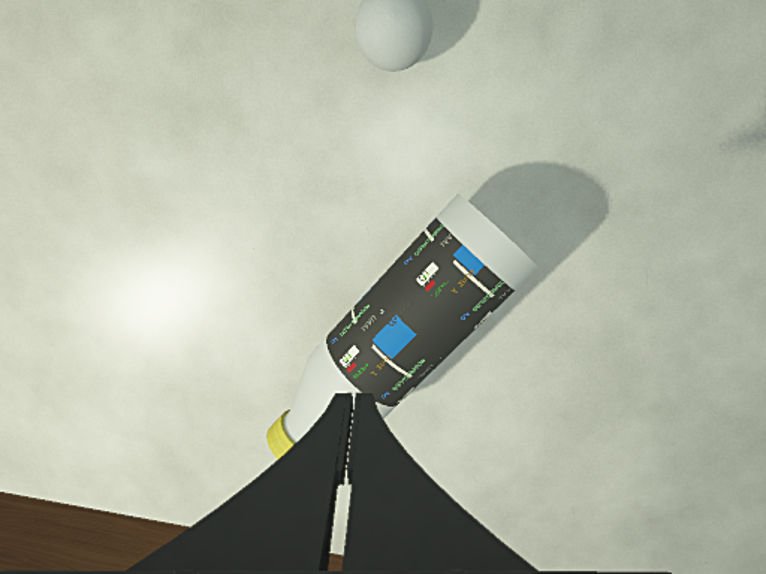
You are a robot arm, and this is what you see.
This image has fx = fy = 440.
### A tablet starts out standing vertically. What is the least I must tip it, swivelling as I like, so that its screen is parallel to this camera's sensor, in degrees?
75 deg

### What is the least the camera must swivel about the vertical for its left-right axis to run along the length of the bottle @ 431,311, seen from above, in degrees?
49 deg

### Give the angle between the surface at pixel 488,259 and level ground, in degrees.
1 deg

